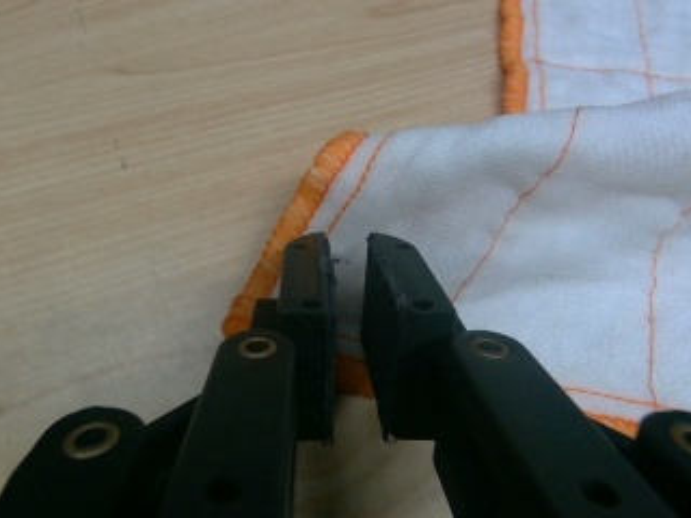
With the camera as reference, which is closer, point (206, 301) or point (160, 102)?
point (206, 301)

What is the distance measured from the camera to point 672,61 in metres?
0.167

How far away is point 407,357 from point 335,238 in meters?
0.040

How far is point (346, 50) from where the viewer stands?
158 mm

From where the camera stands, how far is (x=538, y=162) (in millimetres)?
117

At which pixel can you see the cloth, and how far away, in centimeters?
(545, 216), 11.4 centimeters

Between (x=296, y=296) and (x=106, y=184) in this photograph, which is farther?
(x=106, y=184)

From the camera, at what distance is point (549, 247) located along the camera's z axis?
10.8cm

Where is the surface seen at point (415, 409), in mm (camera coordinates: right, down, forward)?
(11, 25, 79)

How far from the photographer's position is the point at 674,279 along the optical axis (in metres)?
0.108

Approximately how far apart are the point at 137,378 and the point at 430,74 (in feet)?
0.416

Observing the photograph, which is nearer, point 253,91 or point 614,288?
point 614,288

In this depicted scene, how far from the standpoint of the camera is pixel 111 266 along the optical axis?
113mm

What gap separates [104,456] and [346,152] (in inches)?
3.47

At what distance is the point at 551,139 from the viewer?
0.120 m

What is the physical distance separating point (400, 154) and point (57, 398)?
98mm

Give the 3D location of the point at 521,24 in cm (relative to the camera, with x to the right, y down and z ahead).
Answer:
(6.2, -8.3, 17.2)

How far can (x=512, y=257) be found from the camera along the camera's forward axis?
0.350 ft
